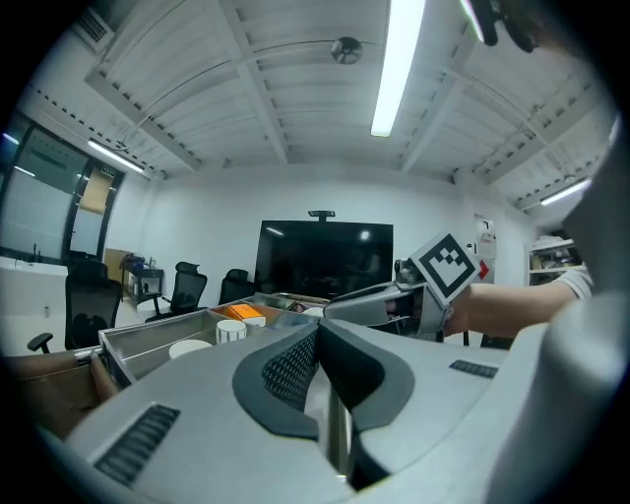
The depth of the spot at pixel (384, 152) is 1.7m.
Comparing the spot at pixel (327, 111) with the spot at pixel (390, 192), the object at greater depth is the spot at pixel (390, 192).
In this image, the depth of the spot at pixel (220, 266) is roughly 1.8m.
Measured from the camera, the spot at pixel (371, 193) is 1.8m away.
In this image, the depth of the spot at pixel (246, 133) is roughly 1.6m.
